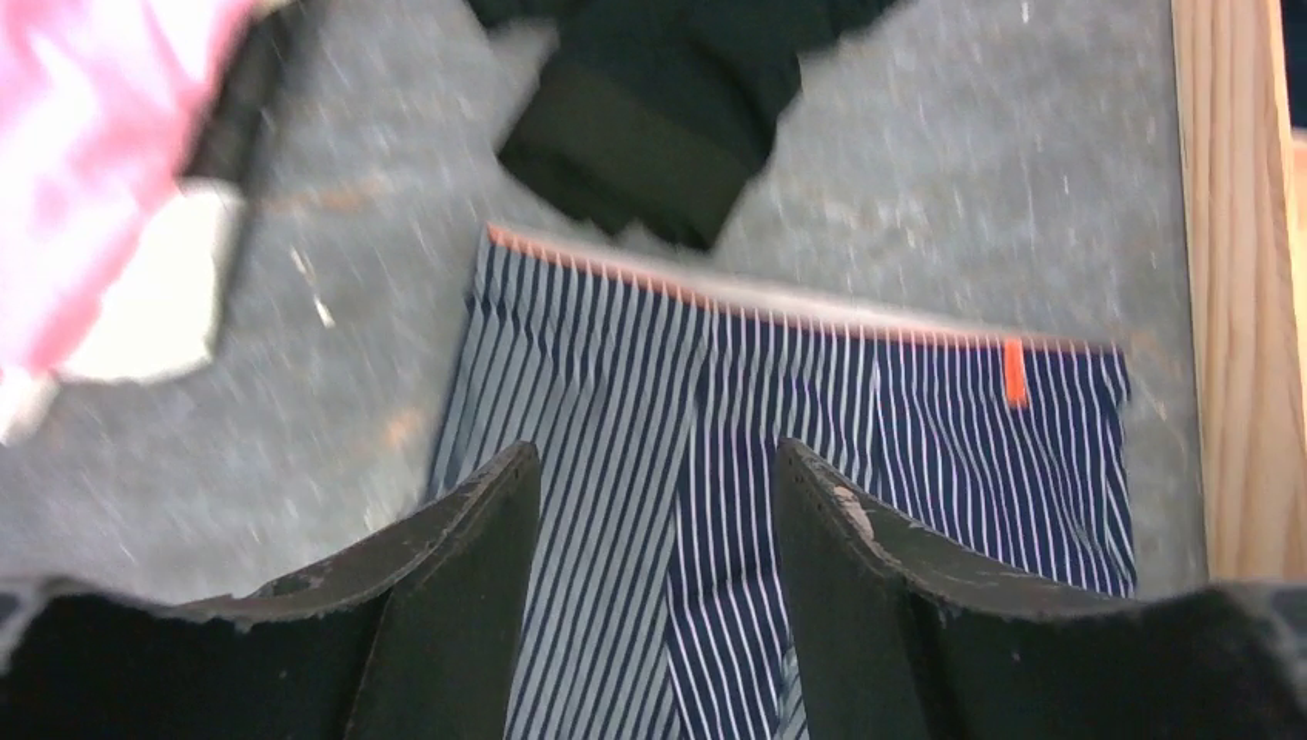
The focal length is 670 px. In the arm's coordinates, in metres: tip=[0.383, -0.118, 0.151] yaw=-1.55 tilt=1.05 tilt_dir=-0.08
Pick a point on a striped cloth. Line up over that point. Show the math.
Striped cloth: at (651, 366)
Where the gripper would land: (599, 467)
Error right in the image ≈ 0.022 m
Error up in the image ≈ 0.045 m
Image right, in the arm's axes = (cos(yaw), sin(yaw)) = (cos(-1.55), sin(-1.55)) = (0.021, -1.000)
Image up, in the arm's axes = (-sin(yaw), cos(yaw)) = (1.000, 0.021)
Move = error right · image right + error up · image up = 0.022 · (0.021, -1.000) + 0.045 · (1.000, 0.021) = (0.045, -0.021) m
Target = tip + move = (0.383, -0.118) + (0.045, -0.021) = (0.428, -0.139) m
Distance to move = √(0.045² + (-0.021)²) = 0.050 m
Lined up to begin with (within 0.02 m)? 0.050 ≥ 0.02, so no
